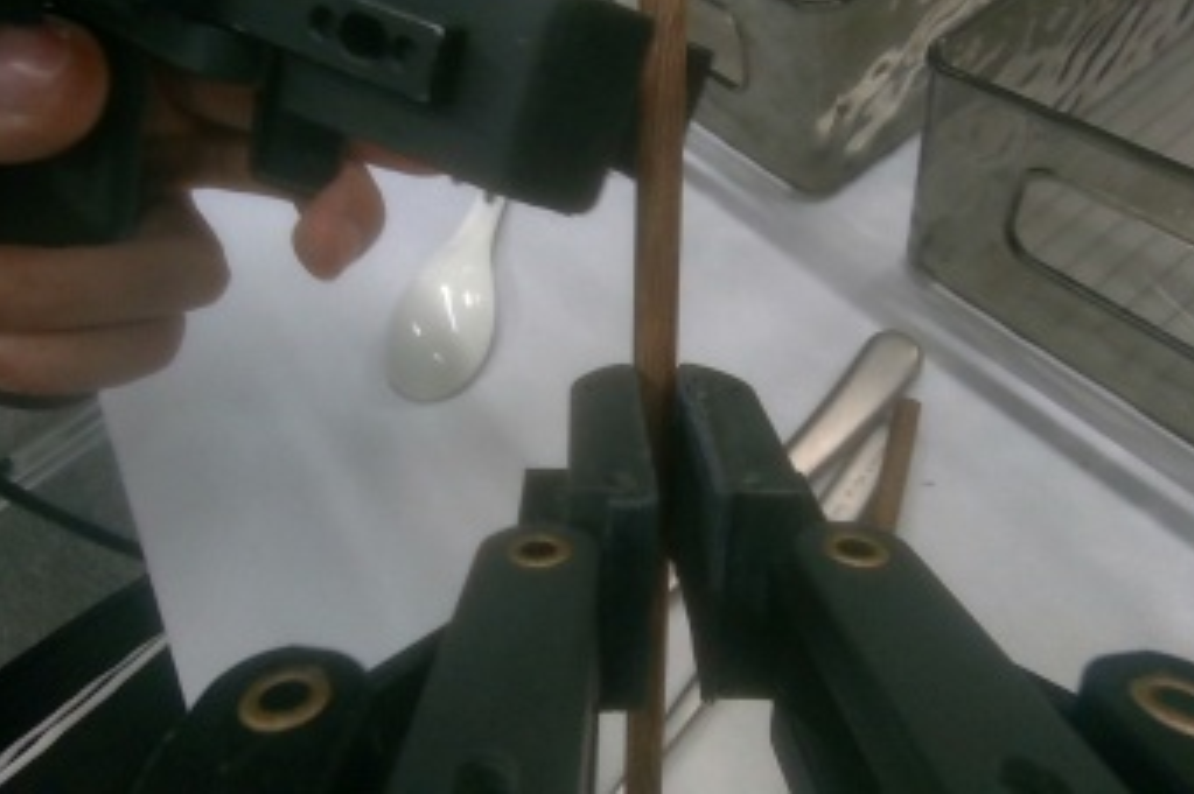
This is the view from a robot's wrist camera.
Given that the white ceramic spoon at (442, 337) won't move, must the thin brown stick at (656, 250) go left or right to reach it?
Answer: left
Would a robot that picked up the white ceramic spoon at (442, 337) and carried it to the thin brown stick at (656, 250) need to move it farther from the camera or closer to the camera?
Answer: closer
